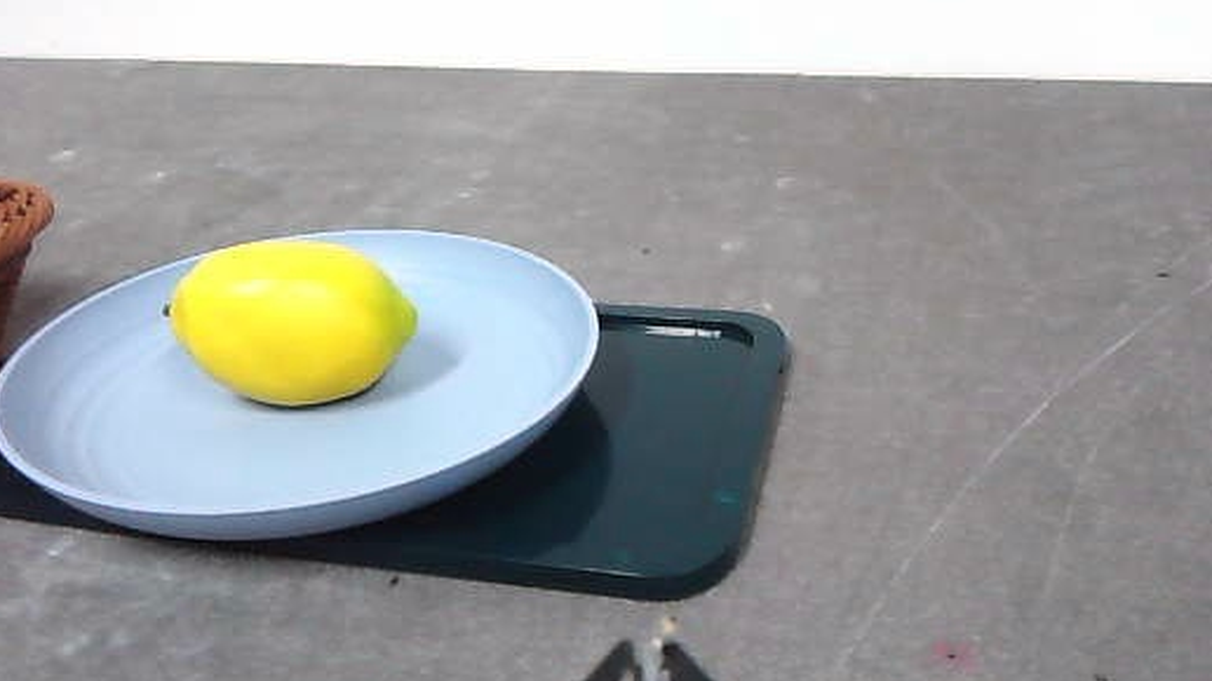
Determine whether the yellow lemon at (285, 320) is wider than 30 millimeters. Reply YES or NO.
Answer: YES
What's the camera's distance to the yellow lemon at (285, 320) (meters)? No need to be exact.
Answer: I'd say 0.34 meters.
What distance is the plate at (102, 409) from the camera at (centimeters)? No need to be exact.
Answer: Its depth is about 37 centimeters.
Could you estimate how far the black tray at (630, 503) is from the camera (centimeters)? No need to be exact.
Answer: Depth: 33 centimeters.
